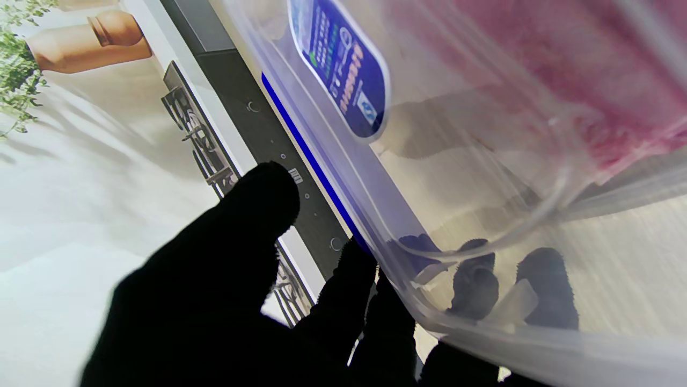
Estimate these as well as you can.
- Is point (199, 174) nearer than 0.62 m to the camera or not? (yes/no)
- Yes.
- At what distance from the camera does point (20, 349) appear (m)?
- 0.314 m.
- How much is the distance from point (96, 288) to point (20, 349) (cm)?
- 8.5 cm.
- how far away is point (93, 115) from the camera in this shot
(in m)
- 0.417 m.
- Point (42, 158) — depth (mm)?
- 376 mm.
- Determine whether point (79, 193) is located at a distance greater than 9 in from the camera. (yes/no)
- Yes.
